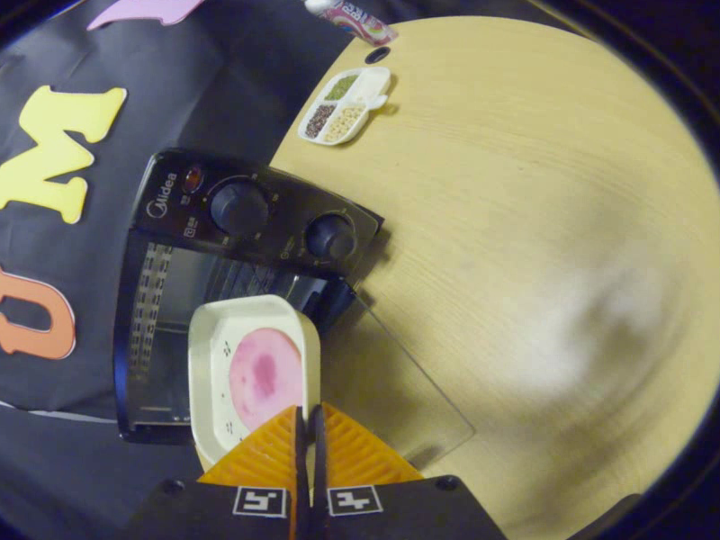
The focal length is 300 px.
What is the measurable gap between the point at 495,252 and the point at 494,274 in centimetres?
1.8

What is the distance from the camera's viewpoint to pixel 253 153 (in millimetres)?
544

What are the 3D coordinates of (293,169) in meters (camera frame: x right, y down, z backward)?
(-0.097, -0.182, -0.419)

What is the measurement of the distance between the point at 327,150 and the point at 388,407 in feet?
1.170

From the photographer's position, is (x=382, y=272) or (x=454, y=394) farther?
(x=382, y=272)

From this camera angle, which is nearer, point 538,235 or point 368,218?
point 538,235

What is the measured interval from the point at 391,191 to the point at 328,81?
1.153ft

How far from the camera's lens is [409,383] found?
0.215 m

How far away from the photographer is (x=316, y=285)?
256 millimetres

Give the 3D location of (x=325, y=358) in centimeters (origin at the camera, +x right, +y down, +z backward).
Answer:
(-3.5, 10.6, -28.9)

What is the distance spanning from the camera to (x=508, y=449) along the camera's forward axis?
0.463 ft

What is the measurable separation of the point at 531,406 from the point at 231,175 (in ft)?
0.830

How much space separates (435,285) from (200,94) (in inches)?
24.83

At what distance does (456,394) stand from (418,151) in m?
0.240

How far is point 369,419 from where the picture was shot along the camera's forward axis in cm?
23.1

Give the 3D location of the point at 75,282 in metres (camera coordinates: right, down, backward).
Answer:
(-0.726, 0.011, -0.464)

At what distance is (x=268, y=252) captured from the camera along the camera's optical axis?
19.8 centimetres

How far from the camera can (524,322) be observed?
165 mm

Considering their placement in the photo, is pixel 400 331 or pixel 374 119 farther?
pixel 374 119

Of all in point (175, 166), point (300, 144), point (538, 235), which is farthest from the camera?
point (300, 144)

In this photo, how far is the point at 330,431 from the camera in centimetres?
10.7

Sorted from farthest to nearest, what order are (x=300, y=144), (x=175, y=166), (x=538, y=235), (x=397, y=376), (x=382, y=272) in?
(x=300, y=144), (x=382, y=272), (x=397, y=376), (x=538, y=235), (x=175, y=166)

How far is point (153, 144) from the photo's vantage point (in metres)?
0.449
